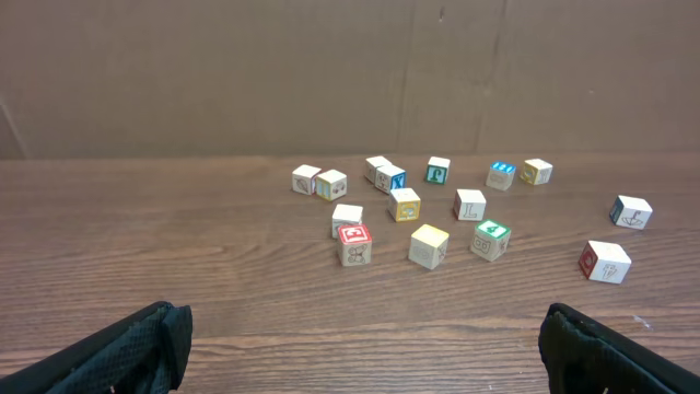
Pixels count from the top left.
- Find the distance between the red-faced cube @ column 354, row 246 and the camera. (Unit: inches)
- 14.1 in
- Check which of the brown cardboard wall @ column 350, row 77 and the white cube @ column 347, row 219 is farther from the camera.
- The brown cardboard wall
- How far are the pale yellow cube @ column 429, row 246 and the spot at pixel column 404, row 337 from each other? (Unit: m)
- 0.098 m
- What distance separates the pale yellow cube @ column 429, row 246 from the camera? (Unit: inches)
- 14.1 in
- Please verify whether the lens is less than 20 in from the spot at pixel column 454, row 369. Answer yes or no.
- Yes
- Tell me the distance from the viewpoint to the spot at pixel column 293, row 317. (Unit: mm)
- 310 mm
